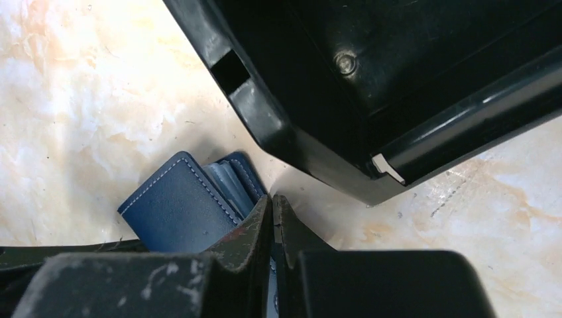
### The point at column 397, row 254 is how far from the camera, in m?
0.034 metres.

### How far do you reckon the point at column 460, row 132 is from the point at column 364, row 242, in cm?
7.5 centimetres.

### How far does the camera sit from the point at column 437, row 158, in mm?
94 millimetres.

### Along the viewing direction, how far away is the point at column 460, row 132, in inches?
3.6 inches.

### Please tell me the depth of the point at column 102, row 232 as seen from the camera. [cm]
20.5 centimetres.

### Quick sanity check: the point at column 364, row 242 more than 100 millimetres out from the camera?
Yes.

